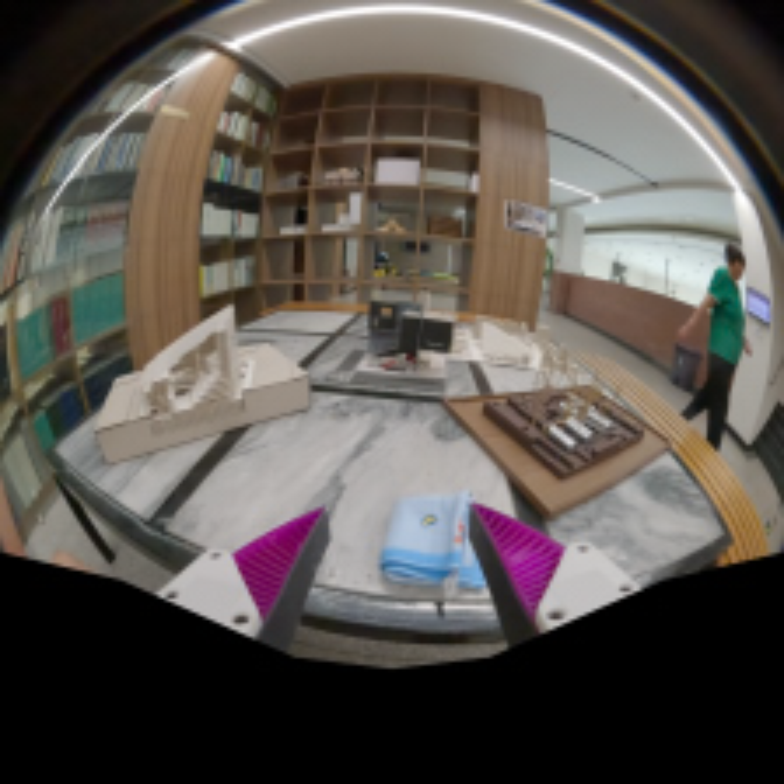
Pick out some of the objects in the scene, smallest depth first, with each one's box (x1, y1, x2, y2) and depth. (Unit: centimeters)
- blue folded cloth: [382, 494, 486, 588], 37.4 cm
- brown wooden board: [444, 396, 668, 518], 47.3 cm
- white architectural model: [94, 304, 308, 462], 57.6 cm
- brown architectural model: [483, 388, 644, 480], 60.5 cm
- black box: [399, 315, 455, 357], 89.5 cm
- black box: [368, 301, 420, 354], 103.2 cm
- white architectural model: [476, 318, 542, 368], 126.8 cm

